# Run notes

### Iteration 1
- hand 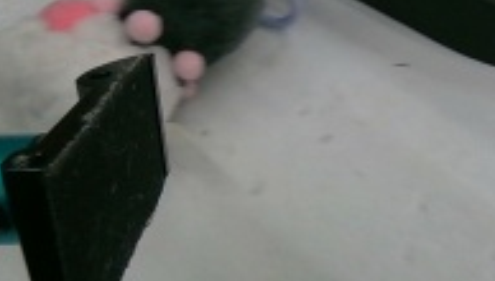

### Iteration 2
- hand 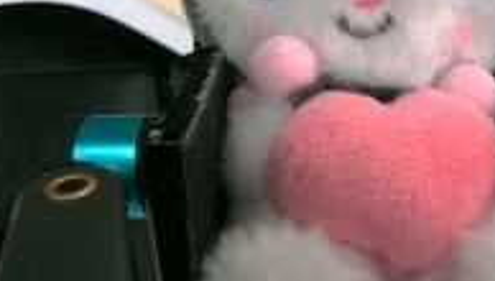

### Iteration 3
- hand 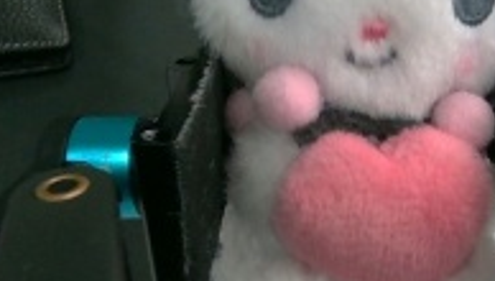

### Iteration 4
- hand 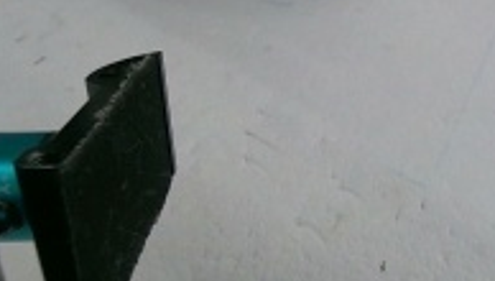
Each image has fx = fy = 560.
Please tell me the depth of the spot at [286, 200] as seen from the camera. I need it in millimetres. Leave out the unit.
183
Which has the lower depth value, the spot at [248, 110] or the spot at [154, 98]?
spot at [154, 98]
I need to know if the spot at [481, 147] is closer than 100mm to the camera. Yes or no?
No.
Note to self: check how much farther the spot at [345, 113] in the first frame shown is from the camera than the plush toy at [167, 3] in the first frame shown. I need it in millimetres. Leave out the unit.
31
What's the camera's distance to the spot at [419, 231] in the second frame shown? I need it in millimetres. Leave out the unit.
74
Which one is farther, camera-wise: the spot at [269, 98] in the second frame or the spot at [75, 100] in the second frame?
spot at [75, 100] in the second frame
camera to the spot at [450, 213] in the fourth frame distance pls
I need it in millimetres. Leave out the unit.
181
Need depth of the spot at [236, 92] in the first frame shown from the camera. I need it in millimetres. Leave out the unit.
219
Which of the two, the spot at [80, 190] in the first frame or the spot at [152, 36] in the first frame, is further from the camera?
spot at [152, 36] in the first frame
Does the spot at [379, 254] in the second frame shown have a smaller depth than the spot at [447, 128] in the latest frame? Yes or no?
Yes.
